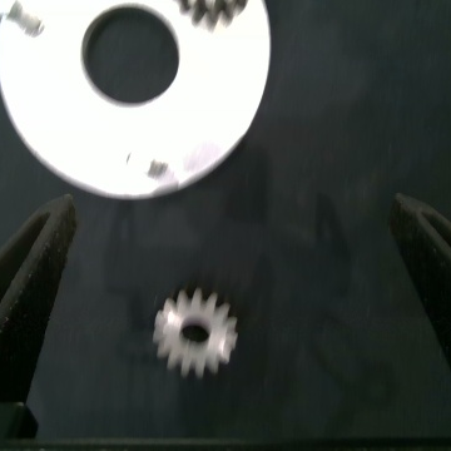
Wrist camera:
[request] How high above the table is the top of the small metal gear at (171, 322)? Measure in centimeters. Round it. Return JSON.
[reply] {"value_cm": 2}
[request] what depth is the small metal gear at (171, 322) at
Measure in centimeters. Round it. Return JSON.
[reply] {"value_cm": 21}
